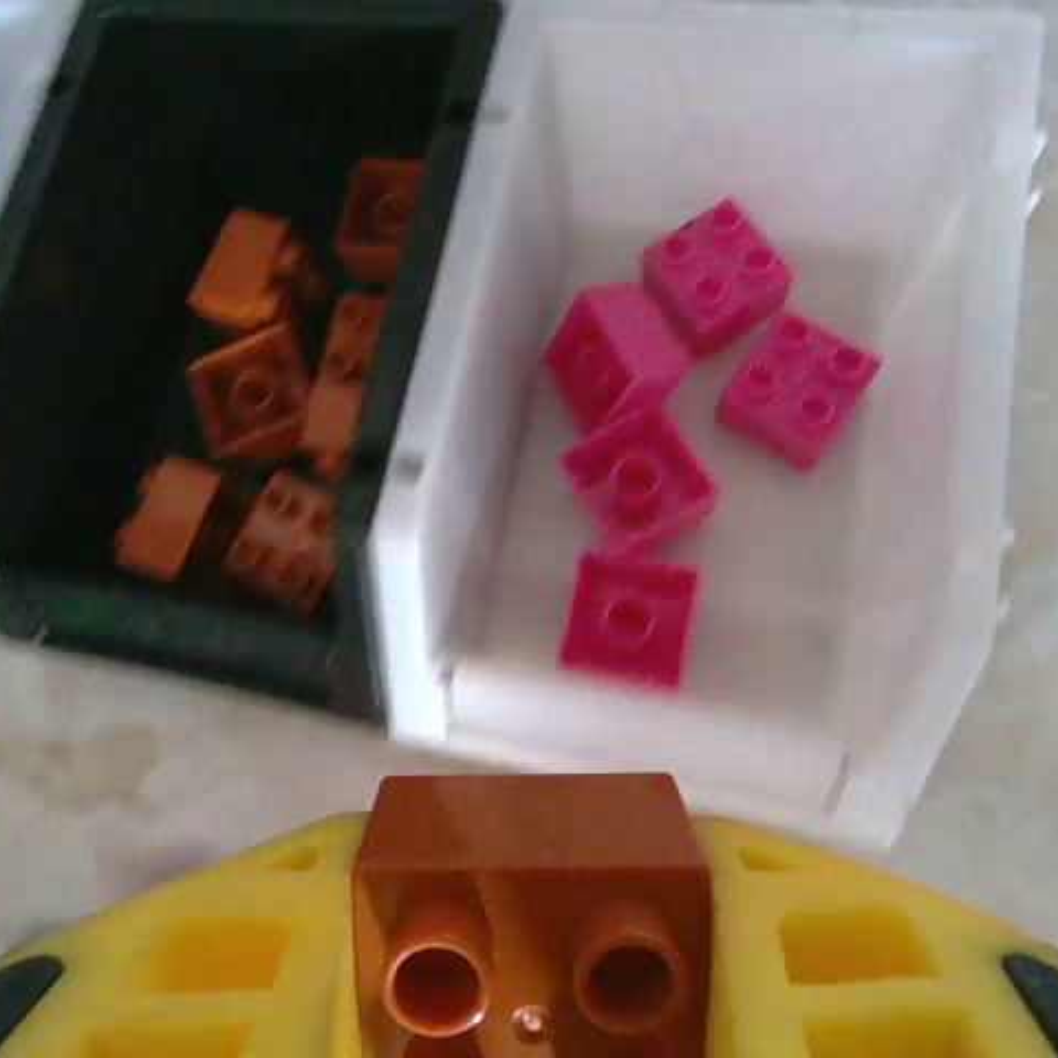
The width across the pink lego seen at (x=803, y=375) works out to 3.1 cm.
Along the camera's viewing axis, the pink lego seen at (x=803, y=375) is 23.5 cm out.
